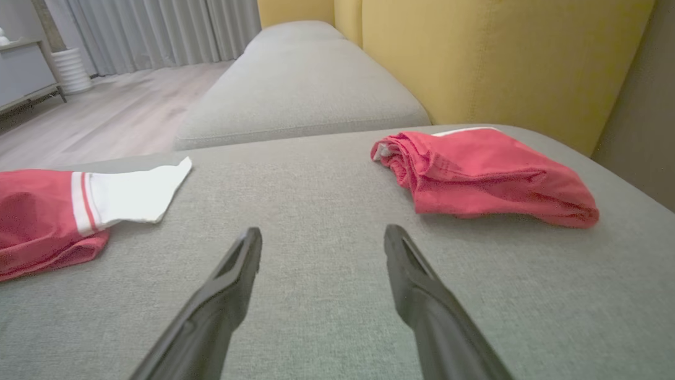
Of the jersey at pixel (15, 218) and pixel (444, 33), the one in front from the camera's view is the jersey at pixel (15, 218).
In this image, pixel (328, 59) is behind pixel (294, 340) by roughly 82 cm.
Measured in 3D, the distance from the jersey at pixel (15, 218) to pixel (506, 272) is 38 cm.
